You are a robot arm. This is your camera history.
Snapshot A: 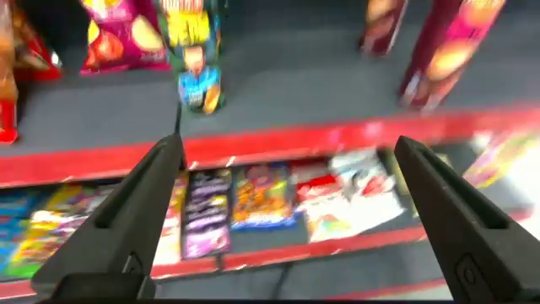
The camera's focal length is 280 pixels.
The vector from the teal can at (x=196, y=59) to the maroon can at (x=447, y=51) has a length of 30.7cm.
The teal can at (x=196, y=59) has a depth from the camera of 33.3cm.
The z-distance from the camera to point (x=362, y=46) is 52.5cm.
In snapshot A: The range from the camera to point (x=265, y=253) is 68.7cm.
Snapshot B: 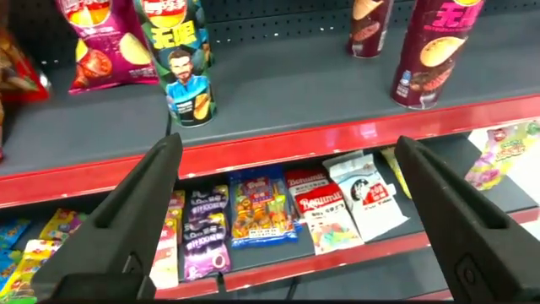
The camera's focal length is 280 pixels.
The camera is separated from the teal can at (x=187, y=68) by 33.4cm.
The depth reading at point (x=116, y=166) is 34.8cm.
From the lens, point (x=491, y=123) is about 41.7cm away.
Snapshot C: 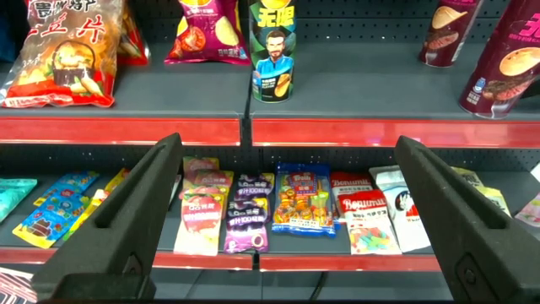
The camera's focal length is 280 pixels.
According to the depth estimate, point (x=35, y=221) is 75.6cm from the camera.
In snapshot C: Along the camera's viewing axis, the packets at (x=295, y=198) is 75.8cm out.
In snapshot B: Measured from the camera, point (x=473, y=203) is 8.7cm away.
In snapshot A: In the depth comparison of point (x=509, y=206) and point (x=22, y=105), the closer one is point (x=22, y=105).
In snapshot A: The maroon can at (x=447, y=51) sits 33.9cm from the camera.
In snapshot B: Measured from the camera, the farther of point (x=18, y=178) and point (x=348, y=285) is point (x=348, y=285).
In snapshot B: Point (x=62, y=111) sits 43.5cm from the camera.
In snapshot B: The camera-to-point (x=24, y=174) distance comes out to 33.9cm.
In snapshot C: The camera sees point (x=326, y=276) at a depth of 105.8cm.
